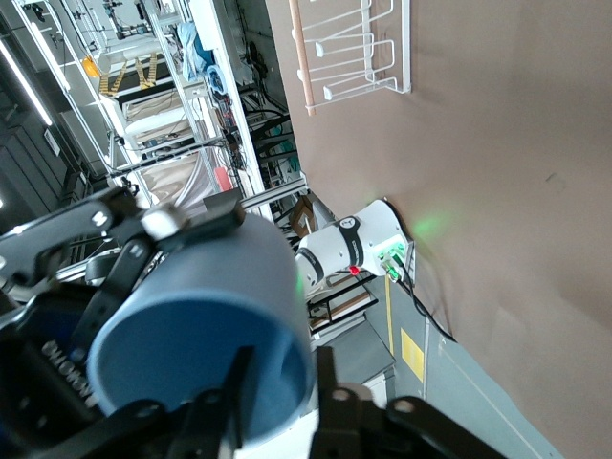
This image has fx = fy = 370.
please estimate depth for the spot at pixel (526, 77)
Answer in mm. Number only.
463
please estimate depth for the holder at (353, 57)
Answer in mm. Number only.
826
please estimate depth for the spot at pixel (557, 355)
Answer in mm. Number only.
598
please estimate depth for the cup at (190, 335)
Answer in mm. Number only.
187
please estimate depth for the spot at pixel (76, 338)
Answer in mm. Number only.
189
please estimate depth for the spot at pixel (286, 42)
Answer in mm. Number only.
1165
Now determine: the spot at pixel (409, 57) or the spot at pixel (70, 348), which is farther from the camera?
spot at pixel (409, 57)
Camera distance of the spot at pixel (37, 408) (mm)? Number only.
176
